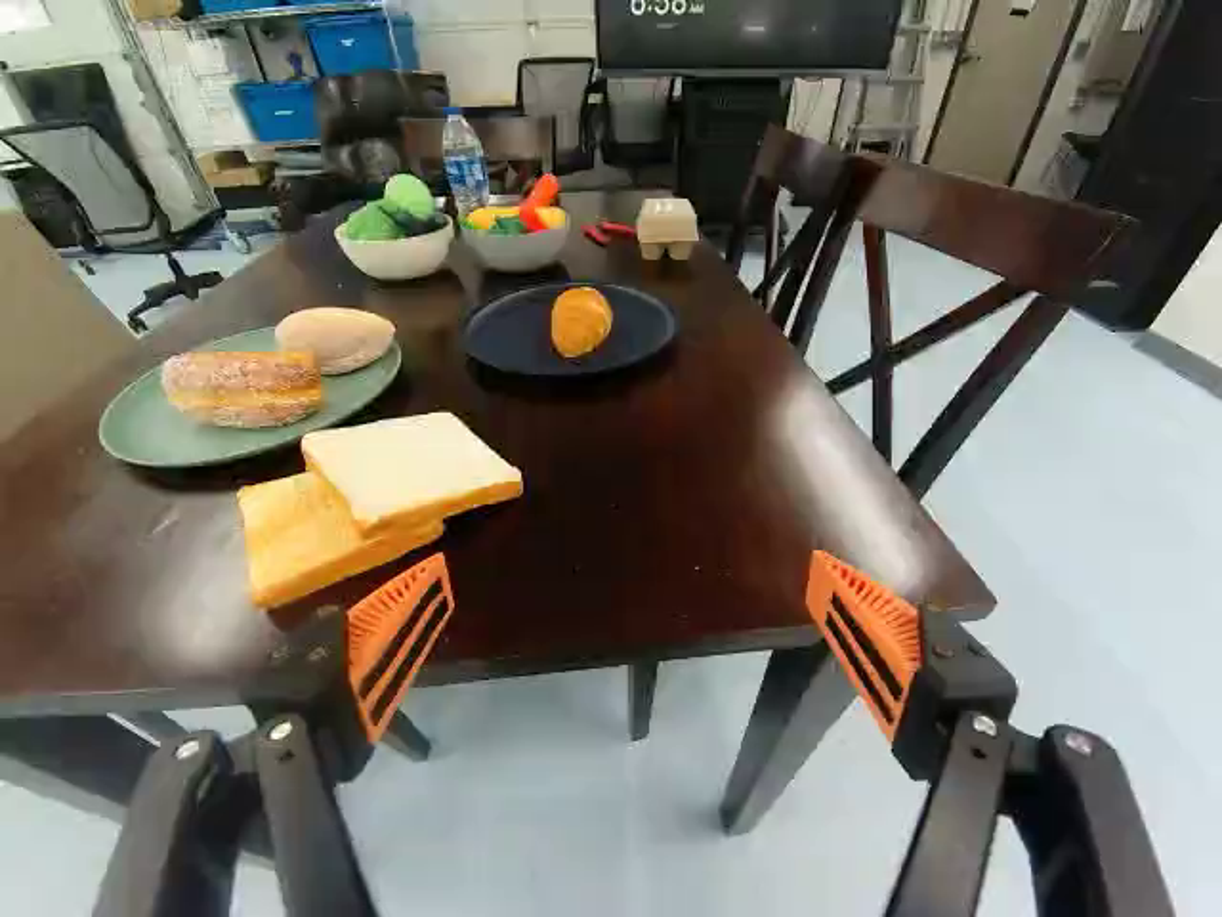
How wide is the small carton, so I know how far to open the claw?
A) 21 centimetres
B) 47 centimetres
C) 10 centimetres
C
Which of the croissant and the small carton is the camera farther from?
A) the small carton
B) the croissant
A
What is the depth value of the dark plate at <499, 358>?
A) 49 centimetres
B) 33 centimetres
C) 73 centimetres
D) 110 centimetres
A
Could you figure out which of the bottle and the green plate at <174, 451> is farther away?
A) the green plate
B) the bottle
B
